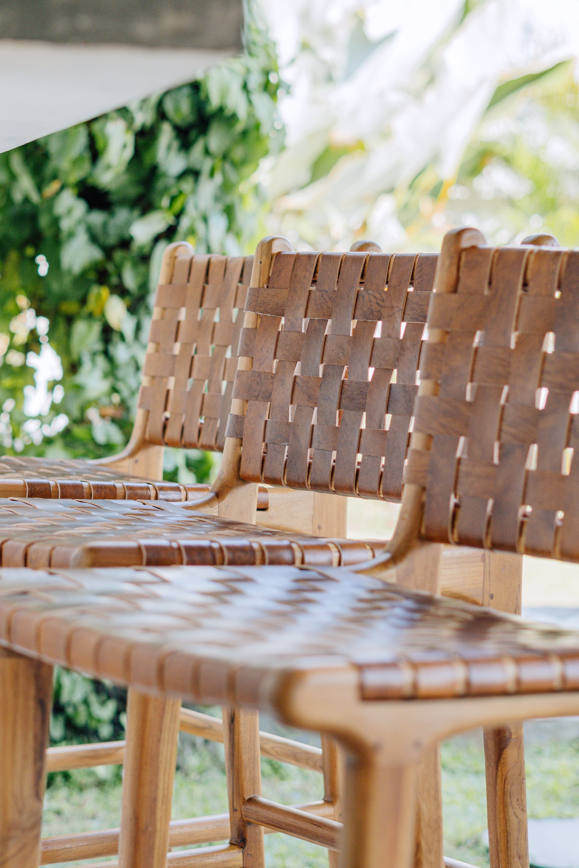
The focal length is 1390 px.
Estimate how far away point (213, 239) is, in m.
3.02
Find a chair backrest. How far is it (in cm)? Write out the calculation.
Location: (331, 371)
Edge pixels: (308, 487), (355, 253)
Apparent size = √((355 - 308)² + (487 - 253)²) = 239 px
Actual size ≈ 34.1 cm
Distance from the camera = focal length × actual size / apparent size = 1390 × 34.1 / 239 = 198.3 cm
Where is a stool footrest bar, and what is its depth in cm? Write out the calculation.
Location: (292, 822)
Edge pixels: (243, 805), (338, 837)
Apparent size = √((338 - 243)² + (837 - 805)²) = 100 px
Actual size ≈ 14.9 cm
Distance from the camera = focal length × actual size / apparent size = 1390 × 14.9 / 100 = 207.1 cm
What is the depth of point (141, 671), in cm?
131.4
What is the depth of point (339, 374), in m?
1.97
